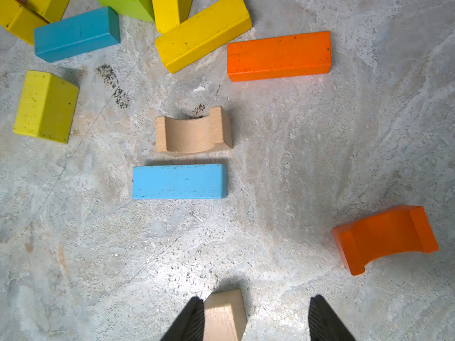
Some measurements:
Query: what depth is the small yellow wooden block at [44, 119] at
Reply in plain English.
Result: The camera is 20.8 centimetres from the small yellow wooden block at [44, 119].
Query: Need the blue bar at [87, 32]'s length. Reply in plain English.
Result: Maybe 9.2 centimetres.
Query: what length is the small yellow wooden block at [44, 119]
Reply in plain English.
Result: around 5.7 centimetres
